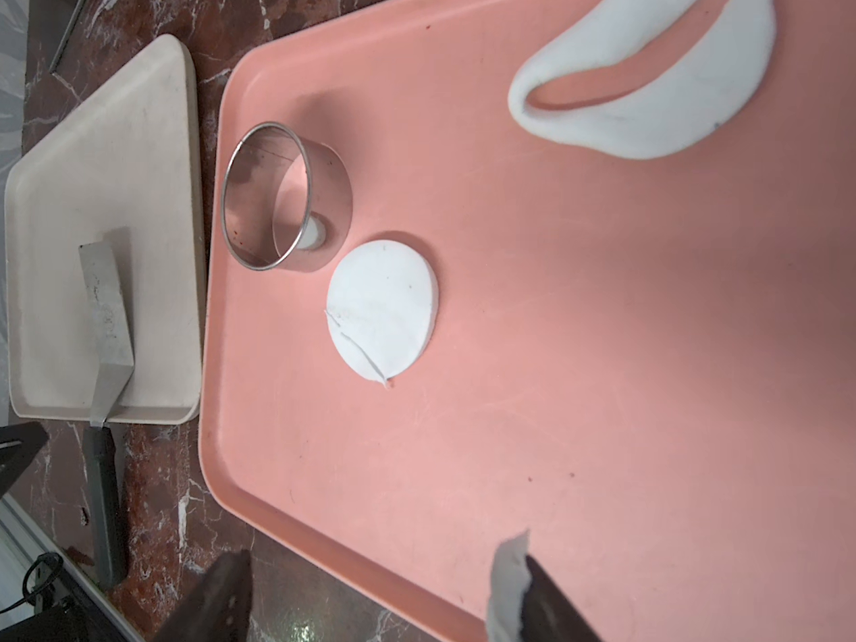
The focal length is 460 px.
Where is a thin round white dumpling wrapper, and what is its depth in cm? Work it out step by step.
Pixel: (383, 289)
Opposite edges: (364, 377), (396, 241)
Size in pixels = sqrt((396 - 364)^2 + (377 - 241)^2) = 140 px
True size: about 6.7 cm
Depth = focal length * true size / size in pixels = 460 * 6.7 / 140 = 22.0 cm
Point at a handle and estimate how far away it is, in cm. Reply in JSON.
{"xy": [100, 449], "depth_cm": 38.2}
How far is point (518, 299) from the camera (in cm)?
19.3
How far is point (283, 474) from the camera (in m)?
0.276
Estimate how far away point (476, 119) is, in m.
0.204
